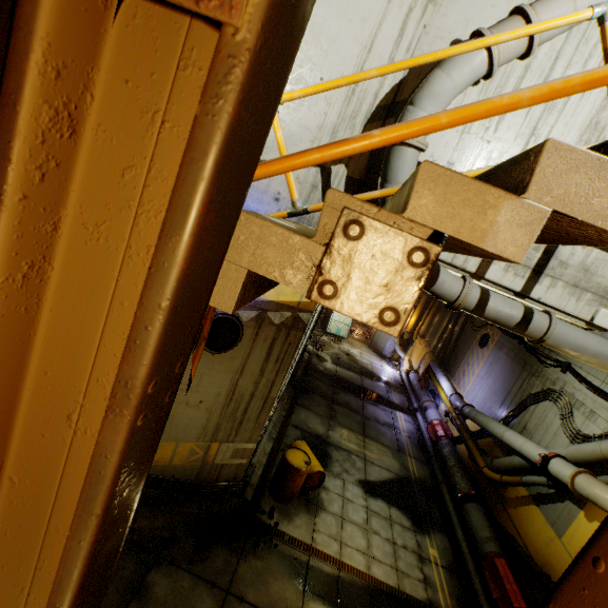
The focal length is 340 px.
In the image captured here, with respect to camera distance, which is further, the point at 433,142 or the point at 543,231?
the point at 433,142

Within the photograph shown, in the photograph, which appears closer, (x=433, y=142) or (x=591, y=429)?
(x=433, y=142)

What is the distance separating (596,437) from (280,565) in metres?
8.66

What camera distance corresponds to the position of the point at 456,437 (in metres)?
15.7

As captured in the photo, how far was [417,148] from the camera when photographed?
488 cm

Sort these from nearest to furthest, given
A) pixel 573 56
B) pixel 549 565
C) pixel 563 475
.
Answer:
pixel 573 56, pixel 563 475, pixel 549 565

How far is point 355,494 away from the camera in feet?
34.1

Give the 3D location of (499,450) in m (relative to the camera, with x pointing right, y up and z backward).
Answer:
(7.20, -5.36, -12.57)

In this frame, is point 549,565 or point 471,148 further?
point 549,565

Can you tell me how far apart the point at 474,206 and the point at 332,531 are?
9.72 metres

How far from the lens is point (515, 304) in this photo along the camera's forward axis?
567cm

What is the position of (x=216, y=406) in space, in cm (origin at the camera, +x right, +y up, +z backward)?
(-175, -203, -677)

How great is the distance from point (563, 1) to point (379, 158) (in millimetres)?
2880

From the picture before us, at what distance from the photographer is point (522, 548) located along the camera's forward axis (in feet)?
31.7

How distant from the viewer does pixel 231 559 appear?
718 cm

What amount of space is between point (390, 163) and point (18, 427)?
5137 mm

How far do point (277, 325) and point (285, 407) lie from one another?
7562mm

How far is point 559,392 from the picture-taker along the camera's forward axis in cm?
1085

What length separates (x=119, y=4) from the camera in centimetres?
79

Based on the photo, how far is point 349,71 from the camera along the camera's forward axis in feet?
17.2

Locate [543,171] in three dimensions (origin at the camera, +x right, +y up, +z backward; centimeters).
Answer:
(94, 52, -132)

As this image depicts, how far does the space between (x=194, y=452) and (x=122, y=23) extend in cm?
746

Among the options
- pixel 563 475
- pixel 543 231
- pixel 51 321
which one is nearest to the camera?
pixel 51 321
